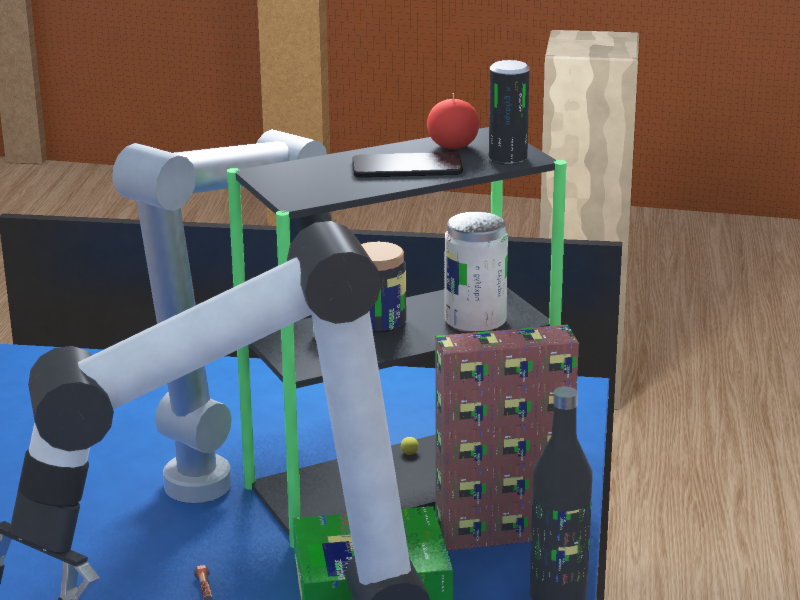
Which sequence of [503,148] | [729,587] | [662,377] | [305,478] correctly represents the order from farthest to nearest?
[662,377], [729,587], [305,478], [503,148]

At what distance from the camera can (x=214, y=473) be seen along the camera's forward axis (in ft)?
7.998

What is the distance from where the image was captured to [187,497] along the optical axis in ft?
7.942

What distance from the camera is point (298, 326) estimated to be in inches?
93.72

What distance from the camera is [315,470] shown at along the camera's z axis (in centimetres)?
249.2

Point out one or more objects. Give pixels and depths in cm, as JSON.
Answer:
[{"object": "can", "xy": [509, 112], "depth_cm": 223.8}, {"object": "phone", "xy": [407, 164], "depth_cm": 225.5}]

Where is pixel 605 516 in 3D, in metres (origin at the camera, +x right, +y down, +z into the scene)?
(0.380, 0.400, 3.090)

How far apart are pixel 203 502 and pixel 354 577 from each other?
44.4 centimetres

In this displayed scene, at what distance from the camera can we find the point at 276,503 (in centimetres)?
240.8

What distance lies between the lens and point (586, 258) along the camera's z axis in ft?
9.455

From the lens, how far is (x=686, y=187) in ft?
16.842

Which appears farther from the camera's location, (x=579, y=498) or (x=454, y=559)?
(x=454, y=559)

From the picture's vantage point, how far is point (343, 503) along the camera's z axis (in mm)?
2406

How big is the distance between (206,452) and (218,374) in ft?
1.354

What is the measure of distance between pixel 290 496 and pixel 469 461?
9.86 inches

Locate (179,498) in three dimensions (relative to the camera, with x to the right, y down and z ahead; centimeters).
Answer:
(-32.0, 28.8, 242.6)

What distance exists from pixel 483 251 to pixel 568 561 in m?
0.441

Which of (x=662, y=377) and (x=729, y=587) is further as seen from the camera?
(x=662, y=377)
